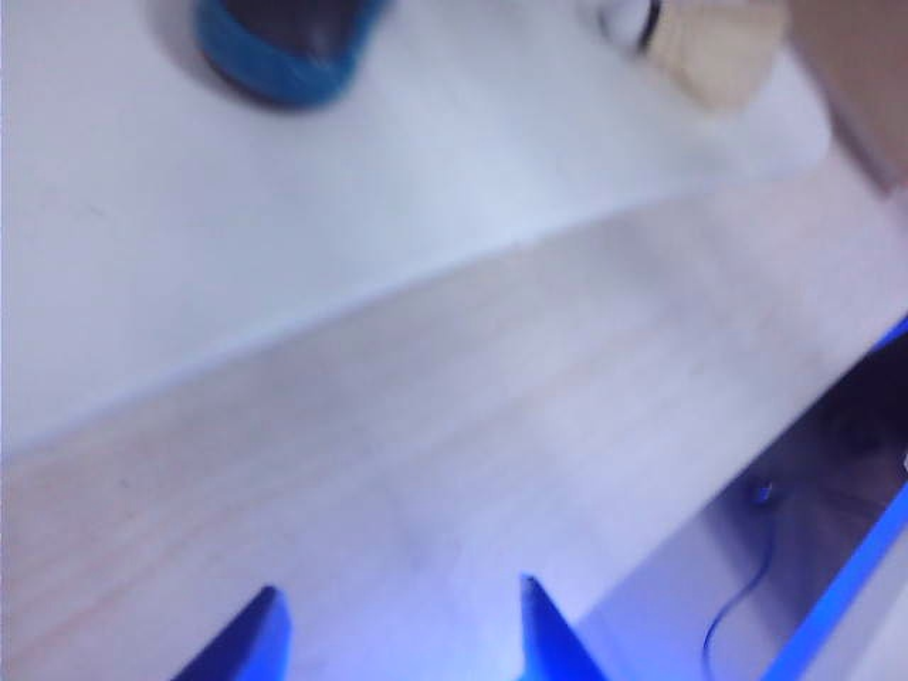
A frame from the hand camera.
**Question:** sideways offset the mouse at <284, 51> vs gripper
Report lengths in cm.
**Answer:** 5.1 cm left.

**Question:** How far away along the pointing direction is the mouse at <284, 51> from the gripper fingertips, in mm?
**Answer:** ~163 mm.

